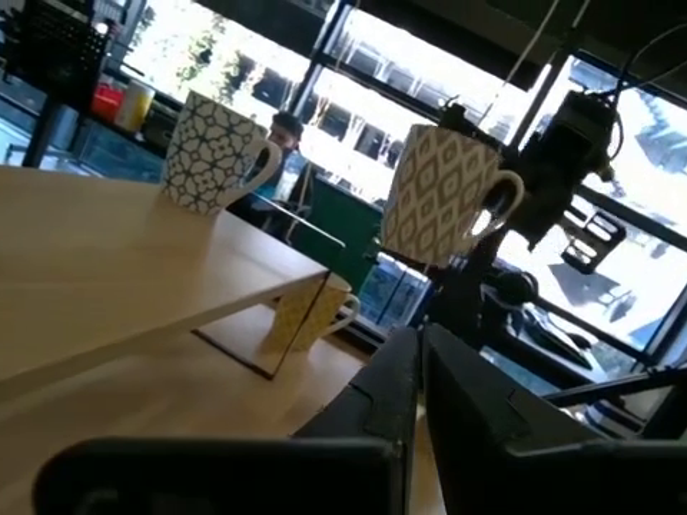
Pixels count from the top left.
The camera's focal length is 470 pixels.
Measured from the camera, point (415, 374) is 8 centimetres away.
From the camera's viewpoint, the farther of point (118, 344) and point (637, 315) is point (637, 315).
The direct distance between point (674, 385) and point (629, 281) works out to 274 centimetres.
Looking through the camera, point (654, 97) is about 276 centimetres away.
